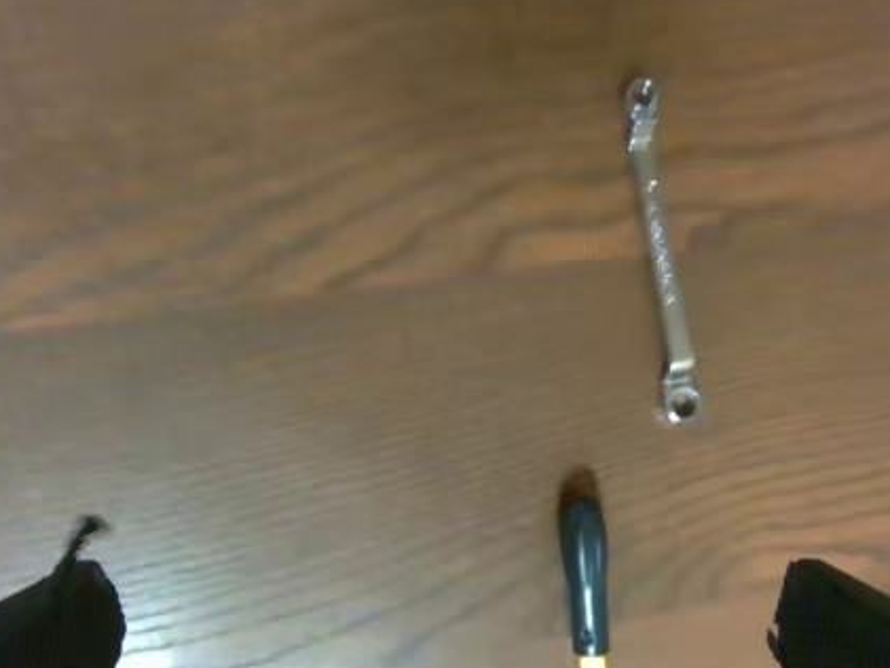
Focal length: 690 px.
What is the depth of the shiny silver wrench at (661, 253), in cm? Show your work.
Physical size ≈ 16.8 cm
Edges: (639, 79), (683, 420)
Apparent size = √((683 − 639)² + (420 − 79)²) = 344 px
Distance = focal length × physical size / apparent size = 690 × 16.8 / 344 = 33.7 cm
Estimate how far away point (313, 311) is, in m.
0.31
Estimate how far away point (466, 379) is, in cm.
32.6
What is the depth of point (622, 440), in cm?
33.9
